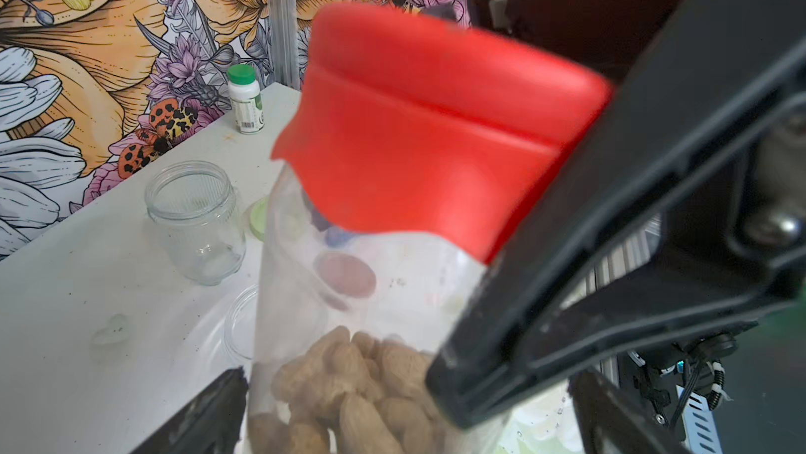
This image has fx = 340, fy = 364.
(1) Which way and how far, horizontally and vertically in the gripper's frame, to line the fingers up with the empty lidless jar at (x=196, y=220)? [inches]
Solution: left: 8.5 in / down: 3.1 in
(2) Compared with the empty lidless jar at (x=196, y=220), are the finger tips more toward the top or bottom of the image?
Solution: bottom
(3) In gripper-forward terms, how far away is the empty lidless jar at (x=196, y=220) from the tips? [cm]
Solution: 22.5 cm
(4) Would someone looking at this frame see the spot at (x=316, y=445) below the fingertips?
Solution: yes
